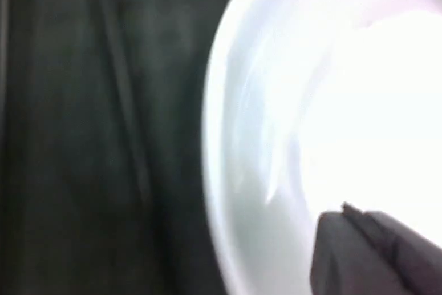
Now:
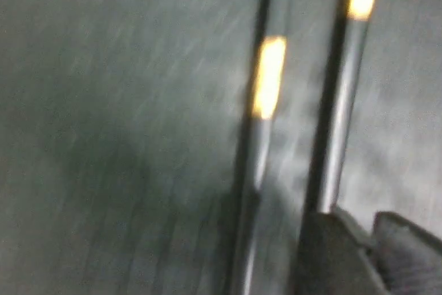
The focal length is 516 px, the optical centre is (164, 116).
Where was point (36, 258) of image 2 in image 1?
out of view
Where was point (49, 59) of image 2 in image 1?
out of view
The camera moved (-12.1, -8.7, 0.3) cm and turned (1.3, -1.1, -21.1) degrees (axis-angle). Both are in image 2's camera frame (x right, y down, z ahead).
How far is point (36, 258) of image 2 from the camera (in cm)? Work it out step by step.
Match in image 1: out of view, so can't triangulate
Estimated depth ≈ 15.8 cm
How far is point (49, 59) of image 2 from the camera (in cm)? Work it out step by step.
Match in image 1: out of view, so can't triangulate
Estimated depth ≈ 16.1 cm
